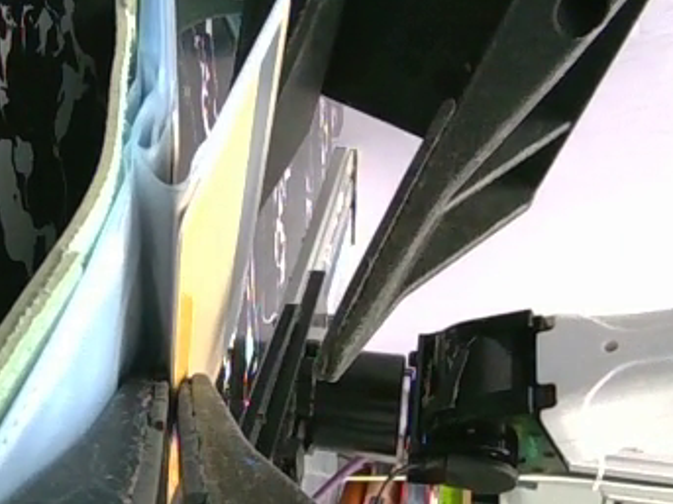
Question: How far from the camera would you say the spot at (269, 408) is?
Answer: 448 millimetres

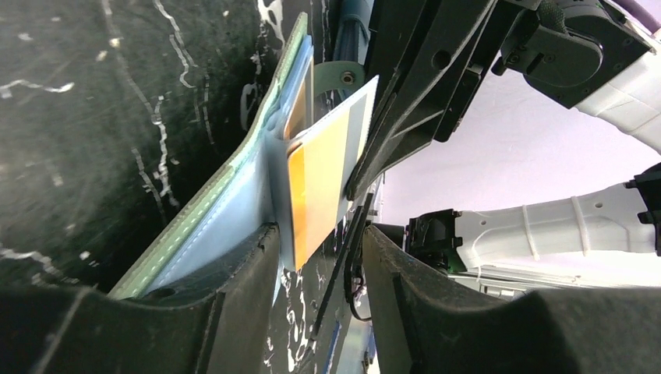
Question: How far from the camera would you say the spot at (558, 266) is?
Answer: 734 millimetres

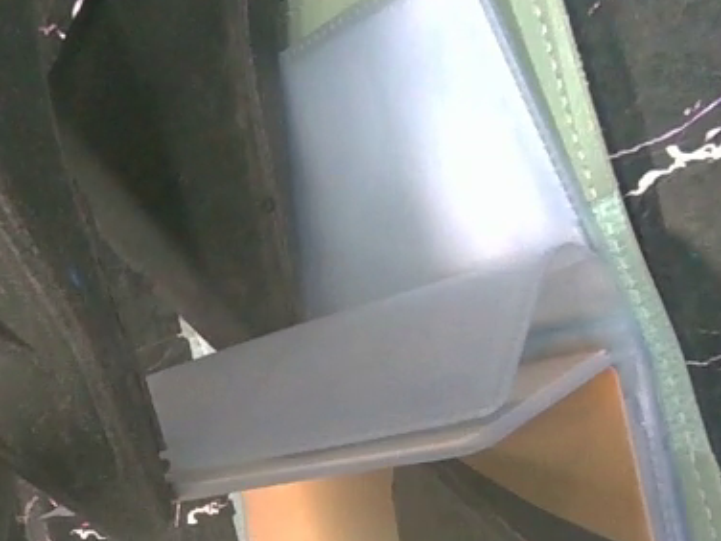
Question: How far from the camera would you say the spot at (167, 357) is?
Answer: 210 millimetres

